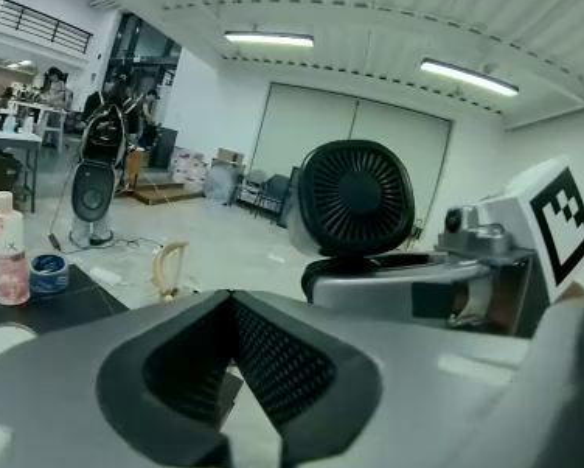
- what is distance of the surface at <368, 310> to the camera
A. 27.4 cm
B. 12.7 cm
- B
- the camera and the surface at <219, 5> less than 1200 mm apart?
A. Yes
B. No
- B
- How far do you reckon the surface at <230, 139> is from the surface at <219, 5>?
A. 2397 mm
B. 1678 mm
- A
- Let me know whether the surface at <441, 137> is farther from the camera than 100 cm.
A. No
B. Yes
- B
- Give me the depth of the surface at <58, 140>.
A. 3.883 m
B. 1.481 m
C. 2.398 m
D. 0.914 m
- C
